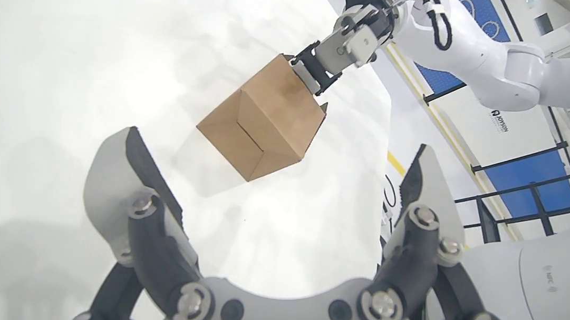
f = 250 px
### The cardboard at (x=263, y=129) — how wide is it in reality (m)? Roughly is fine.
0.11

